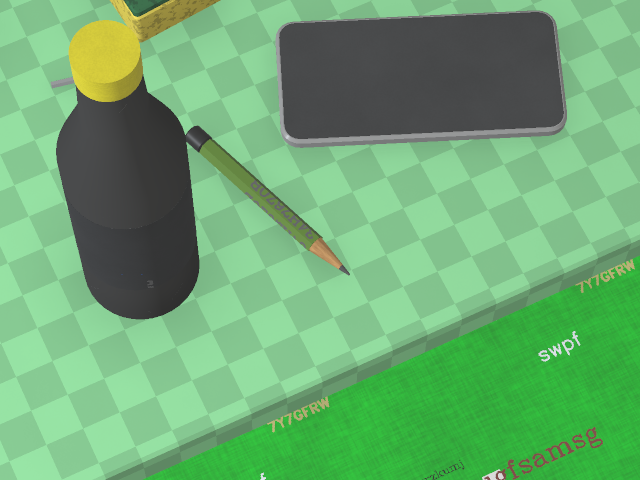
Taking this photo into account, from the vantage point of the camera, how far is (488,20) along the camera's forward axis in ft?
3.72

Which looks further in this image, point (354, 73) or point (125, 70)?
point (354, 73)

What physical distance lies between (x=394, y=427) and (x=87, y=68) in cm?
110.6

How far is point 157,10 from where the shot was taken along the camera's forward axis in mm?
1114

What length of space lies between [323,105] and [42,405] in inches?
8.61

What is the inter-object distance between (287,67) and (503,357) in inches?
34.88

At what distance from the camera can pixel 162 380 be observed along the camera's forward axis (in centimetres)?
105.9

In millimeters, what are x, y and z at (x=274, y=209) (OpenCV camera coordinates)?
(-24, -16, 1086)

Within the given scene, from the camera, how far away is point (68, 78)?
3.684 ft

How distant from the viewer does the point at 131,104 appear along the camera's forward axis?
89.2 centimetres

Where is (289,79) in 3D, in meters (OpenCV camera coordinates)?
(-0.016, -0.086, 1.119)

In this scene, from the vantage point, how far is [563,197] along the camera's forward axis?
1102mm

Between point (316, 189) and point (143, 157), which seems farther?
point (316, 189)

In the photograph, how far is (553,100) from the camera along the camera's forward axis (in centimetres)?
111.5

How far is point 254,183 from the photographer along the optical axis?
109.2 centimetres

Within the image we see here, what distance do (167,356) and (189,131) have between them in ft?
0.41

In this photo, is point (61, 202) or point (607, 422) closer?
point (61, 202)
